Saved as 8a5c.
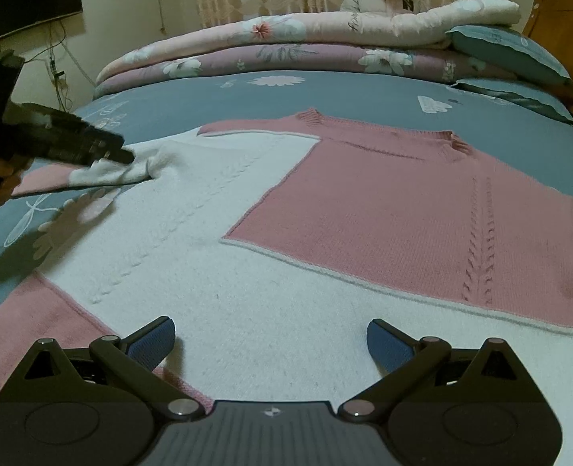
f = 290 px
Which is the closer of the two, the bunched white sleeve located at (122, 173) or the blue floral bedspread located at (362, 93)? The bunched white sleeve
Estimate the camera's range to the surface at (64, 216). 27.5 centimetres
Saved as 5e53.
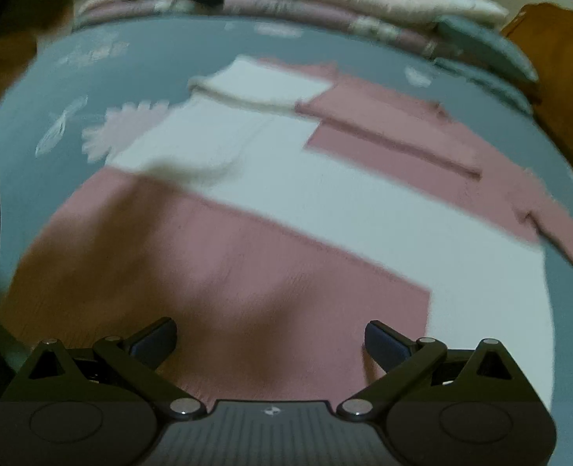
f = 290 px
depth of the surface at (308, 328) 15.9 centimetres
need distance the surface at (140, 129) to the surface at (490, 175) 41.1 centimetres
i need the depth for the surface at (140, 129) 27.9 centimetres
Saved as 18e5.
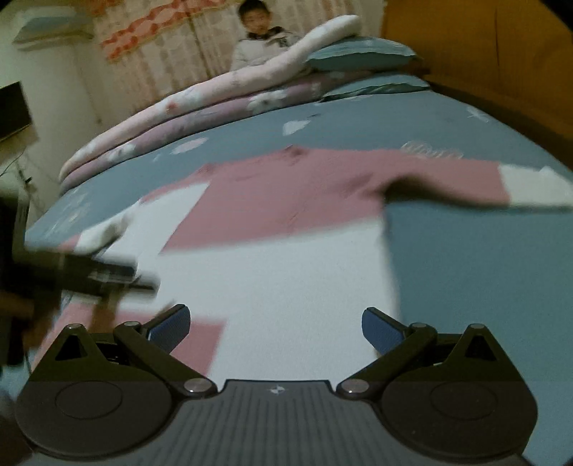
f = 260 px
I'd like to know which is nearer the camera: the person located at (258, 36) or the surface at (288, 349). The surface at (288, 349)
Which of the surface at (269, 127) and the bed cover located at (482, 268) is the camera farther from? The surface at (269, 127)
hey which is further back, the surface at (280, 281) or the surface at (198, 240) The surface at (198, 240)
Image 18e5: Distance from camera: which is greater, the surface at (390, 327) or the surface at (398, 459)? The surface at (390, 327)
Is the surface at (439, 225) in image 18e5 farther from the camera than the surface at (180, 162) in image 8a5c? No
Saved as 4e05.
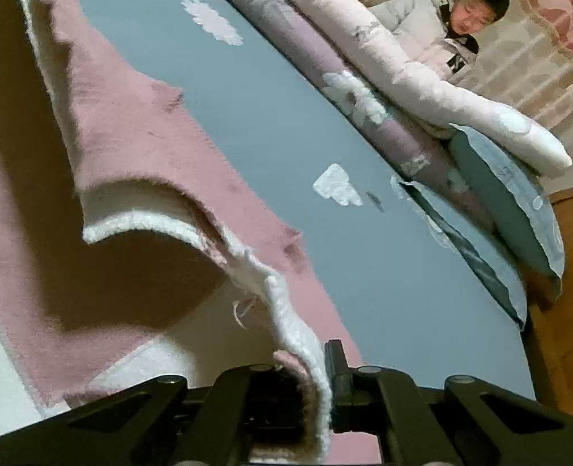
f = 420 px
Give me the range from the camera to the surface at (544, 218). 81.5 centimetres
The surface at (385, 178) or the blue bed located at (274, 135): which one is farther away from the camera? The surface at (385, 178)
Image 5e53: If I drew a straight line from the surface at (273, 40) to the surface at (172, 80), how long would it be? 33.6 centimetres
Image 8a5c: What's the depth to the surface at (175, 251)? 20.4 centimetres
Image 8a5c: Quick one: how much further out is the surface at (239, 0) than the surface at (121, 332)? 179.8 centimetres
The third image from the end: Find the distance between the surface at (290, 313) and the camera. 16.3 centimetres
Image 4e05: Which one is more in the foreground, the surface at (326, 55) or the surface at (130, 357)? The surface at (130, 357)
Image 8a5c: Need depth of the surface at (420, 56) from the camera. 72.4 centimetres
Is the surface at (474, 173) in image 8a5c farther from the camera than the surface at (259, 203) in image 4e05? No
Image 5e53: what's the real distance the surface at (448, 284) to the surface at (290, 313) 12.2 centimetres
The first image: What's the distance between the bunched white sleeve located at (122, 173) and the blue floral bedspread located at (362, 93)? 47.2 centimetres
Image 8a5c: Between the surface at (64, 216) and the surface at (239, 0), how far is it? 259.1 centimetres
